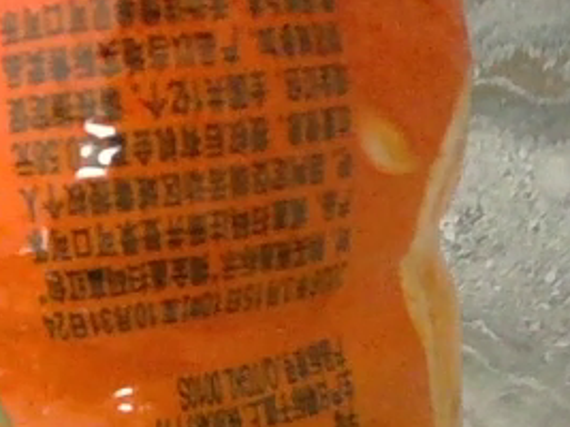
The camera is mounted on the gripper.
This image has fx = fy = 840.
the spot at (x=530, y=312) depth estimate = 229 mm.
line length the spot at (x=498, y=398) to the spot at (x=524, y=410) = 8 mm.
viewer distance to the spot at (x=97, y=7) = 48 mm.
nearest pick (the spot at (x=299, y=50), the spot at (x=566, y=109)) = The spot at (x=299, y=50).
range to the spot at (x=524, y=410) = 225 mm.
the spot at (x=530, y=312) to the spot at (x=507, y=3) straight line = 91 mm.
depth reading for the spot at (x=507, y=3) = 251 mm.
